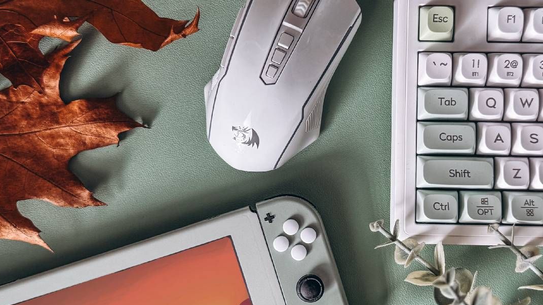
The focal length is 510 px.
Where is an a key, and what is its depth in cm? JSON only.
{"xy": [455, 172], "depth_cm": 27.4}
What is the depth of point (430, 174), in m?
0.276
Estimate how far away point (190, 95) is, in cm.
32.9
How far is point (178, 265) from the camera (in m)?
0.314
